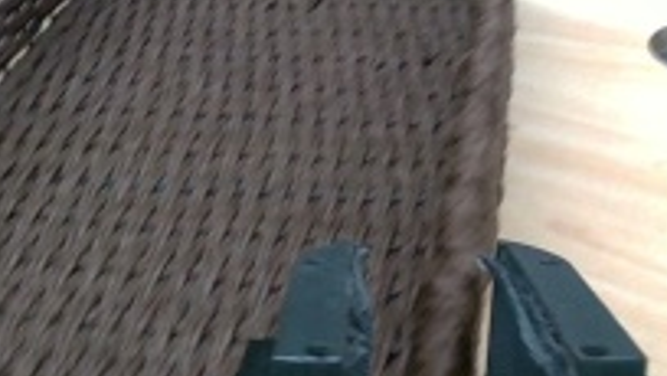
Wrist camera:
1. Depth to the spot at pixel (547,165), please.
0.313 m.
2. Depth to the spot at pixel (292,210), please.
0.285 m.
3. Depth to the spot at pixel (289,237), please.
0.274 m.
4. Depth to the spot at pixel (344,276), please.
0.096 m.
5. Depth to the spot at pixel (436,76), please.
0.341 m.
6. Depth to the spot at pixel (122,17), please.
0.407 m.
